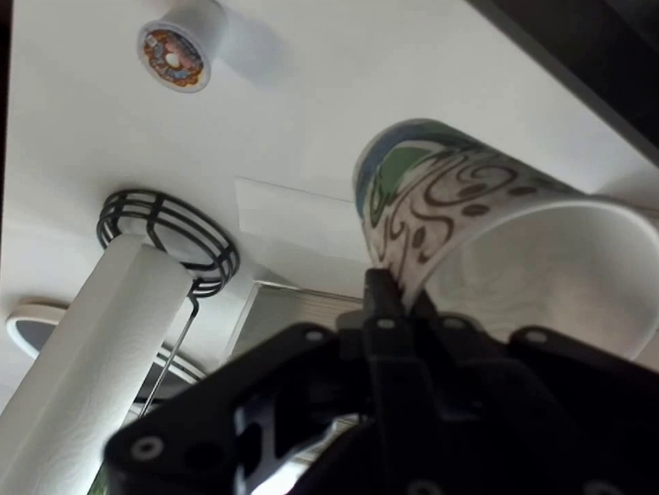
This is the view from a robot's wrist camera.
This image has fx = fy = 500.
How far into the scene is pixel (x=362, y=134), counting from the camera?
1) 37.9 cm
2) 53.8 cm
1
How far into the scene is the cup at (x=438, y=185), counting from the camera?
1) 8.4 cm
2) 2.3 cm
3) 16.0 cm
4) 4.4 cm
3
How far into the scene is pixel (x=647, y=119), counting from the camera?
1) 52.2 cm
2) 35.8 cm
3) 24.6 cm
4) 16.8 cm
2
How far into the scene is pixel (x=62, y=148), counting from the camera?
1) 49.7 cm
2) 13.2 cm
3) 25.6 cm
1
How far into the scene is pixel (x=132, y=194), counting from the camera?
1) 77.7 cm
2) 51.8 cm
2
